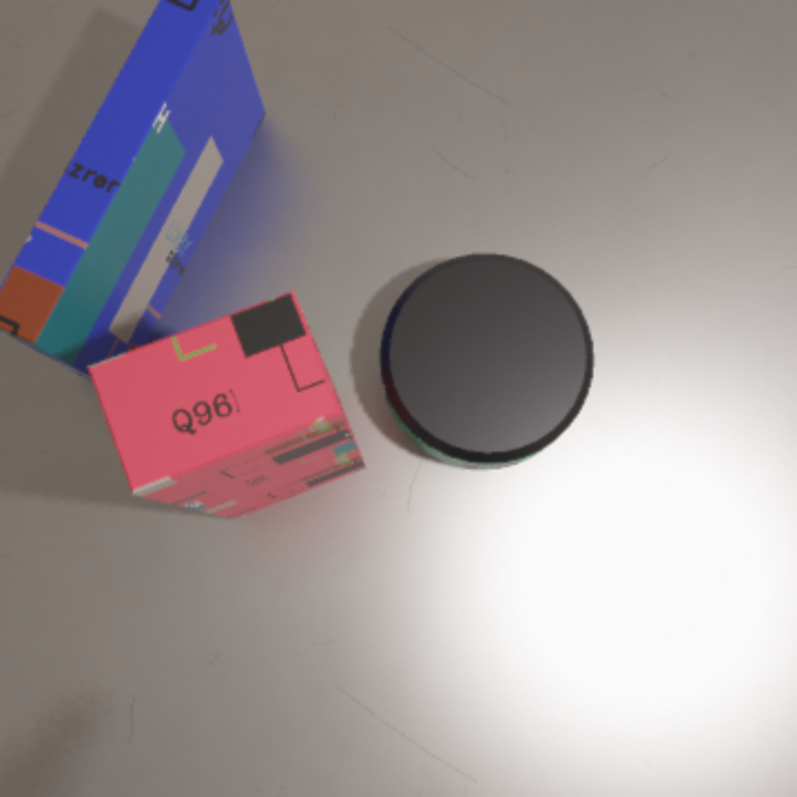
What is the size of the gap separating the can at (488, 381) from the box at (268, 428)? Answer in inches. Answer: 0.7
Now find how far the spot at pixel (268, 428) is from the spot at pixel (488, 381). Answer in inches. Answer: 5.5
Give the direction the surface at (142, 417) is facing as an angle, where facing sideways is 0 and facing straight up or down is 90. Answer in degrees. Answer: 90
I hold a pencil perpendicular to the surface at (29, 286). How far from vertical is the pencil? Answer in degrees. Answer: 0
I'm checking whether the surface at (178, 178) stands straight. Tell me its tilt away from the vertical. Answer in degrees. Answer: 0
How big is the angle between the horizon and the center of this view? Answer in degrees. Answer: 80
